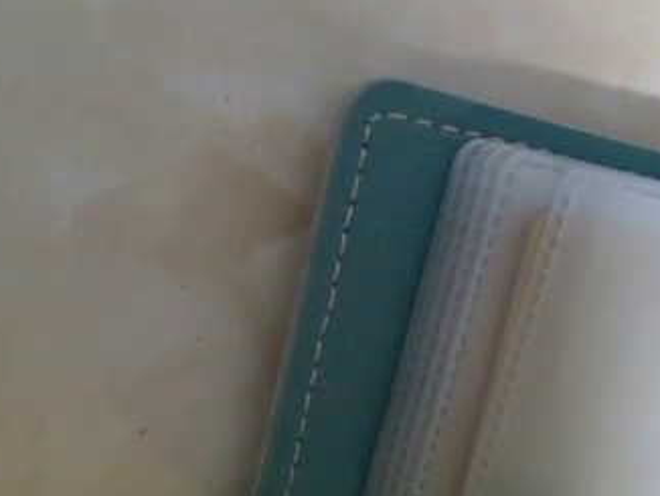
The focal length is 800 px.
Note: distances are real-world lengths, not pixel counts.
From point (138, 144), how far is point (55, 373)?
2.5 cm

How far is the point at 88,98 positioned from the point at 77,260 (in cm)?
1.6

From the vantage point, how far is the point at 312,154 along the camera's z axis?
86 mm

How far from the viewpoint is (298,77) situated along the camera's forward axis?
8.3 centimetres

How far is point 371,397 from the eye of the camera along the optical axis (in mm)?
89

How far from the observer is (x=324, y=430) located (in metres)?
0.089

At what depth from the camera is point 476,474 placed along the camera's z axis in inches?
3.52

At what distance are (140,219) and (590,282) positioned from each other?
0.161 ft

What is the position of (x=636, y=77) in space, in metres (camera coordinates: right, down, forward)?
(0.037, -0.020, 0.094)

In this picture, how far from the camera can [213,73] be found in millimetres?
81

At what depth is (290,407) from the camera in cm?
8.9

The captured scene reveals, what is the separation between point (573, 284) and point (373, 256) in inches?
0.89

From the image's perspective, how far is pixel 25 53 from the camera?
0.076m

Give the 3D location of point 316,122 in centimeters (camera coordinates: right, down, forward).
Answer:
(-0.1, -1.3, 8.5)
